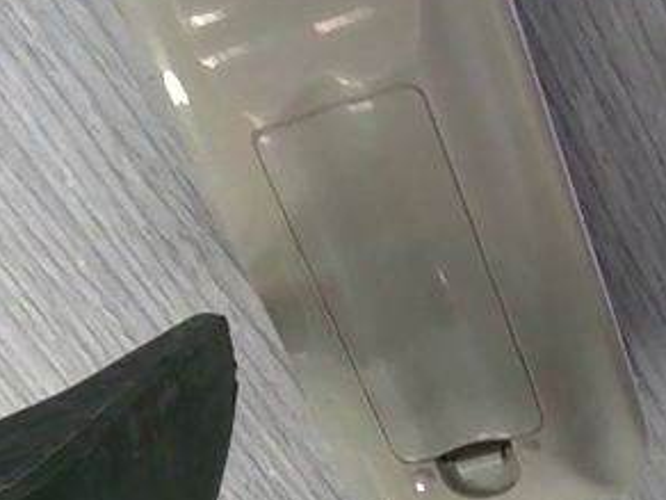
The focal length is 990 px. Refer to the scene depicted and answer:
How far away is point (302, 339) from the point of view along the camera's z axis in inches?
5.79

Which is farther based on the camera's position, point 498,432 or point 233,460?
point 233,460

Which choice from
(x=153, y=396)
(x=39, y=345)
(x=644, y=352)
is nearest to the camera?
(x=153, y=396)

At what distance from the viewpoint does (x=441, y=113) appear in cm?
12.7

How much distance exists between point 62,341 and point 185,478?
5.9cm

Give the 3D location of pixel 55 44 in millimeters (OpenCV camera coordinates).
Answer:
(-41, -31, 156)

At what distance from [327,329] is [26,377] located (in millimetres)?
68

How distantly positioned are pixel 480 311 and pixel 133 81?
0.064 meters

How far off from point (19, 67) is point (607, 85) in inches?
3.53

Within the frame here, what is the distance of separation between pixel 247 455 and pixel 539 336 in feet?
0.224

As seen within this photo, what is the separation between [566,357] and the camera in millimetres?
141

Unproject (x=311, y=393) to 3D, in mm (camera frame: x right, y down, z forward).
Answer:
(-3, 22, 152)

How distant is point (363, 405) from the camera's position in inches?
5.85

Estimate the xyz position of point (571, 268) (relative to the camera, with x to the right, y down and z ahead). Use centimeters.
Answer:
(3.4, 0.3, 13.6)

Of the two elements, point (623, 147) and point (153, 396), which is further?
point (623, 147)

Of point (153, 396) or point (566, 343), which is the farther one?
point (566, 343)

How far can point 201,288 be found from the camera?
0.561ft

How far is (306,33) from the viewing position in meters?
0.125

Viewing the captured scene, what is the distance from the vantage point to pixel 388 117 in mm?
128

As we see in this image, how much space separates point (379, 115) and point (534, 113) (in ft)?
0.068

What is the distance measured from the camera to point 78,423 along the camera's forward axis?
0.104m

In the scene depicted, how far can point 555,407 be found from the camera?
144 mm

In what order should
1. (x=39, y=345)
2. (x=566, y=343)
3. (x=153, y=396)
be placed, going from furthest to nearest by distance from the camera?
1. (x=39, y=345)
2. (x=566, y=343)
3. (x=153, y=396)
